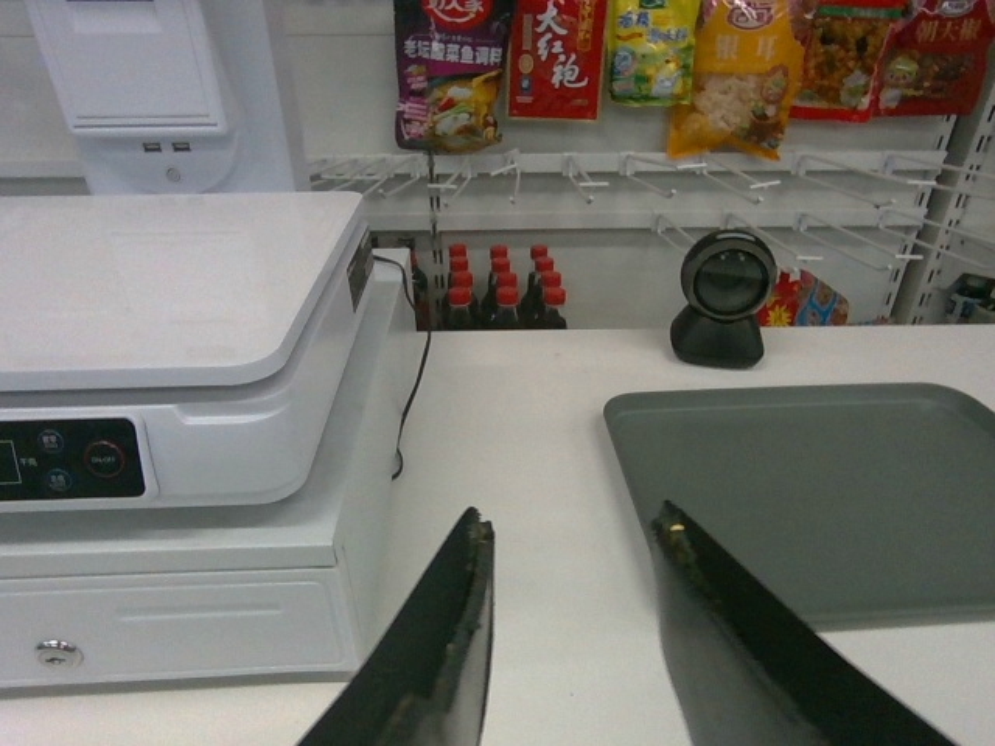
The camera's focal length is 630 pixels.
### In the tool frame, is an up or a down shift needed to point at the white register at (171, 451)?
down

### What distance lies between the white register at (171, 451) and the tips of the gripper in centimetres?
22.6 cm

